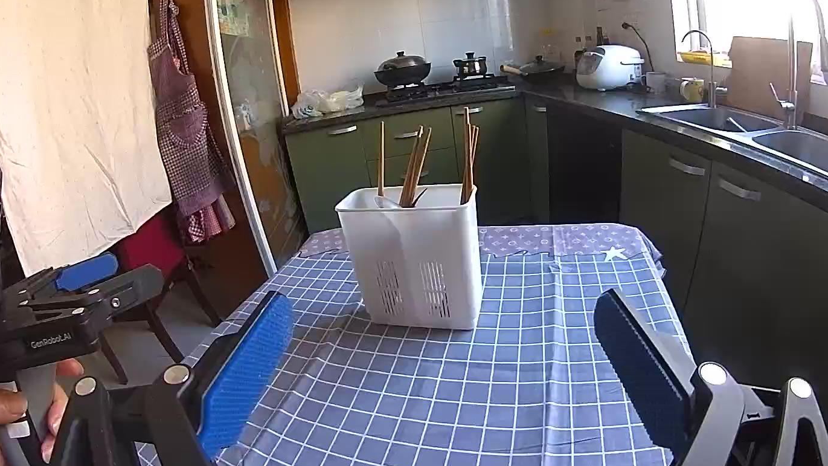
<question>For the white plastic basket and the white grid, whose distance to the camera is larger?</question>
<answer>The white plastic basket.</answer>
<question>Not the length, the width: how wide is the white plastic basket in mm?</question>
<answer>About 140 mm.</answer>
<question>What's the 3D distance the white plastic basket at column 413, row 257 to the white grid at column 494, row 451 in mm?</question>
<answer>About 208 mm.</answer>
